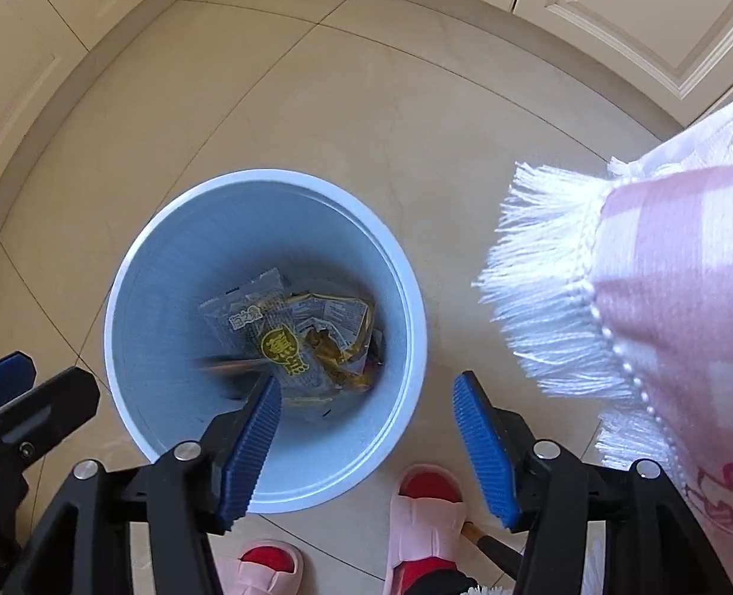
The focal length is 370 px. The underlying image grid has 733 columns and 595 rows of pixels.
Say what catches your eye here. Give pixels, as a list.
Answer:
- pink checked cloth [722,301]

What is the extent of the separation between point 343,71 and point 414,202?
0.288 meters

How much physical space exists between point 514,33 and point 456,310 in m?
0.561

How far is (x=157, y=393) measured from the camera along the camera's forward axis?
26.9 centimetres

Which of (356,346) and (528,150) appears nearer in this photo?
(356,346)

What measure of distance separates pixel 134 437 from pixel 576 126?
2.505ft

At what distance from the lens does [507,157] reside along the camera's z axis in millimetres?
529

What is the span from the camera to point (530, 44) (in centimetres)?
54.0

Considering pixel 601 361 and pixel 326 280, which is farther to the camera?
pixel 326 280

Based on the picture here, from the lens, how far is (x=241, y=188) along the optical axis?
0.256m

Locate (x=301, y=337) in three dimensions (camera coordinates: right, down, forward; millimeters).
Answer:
(-69, 43, 383)

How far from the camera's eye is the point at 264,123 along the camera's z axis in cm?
54.7

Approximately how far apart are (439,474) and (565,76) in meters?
0.748

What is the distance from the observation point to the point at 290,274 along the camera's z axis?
1.280 ft

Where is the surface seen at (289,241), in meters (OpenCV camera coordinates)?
(-0.073, -0.054, 0.341)

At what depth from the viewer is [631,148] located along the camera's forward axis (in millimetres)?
530

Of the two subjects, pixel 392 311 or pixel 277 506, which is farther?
pixel 392 311

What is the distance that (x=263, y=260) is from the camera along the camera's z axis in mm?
370
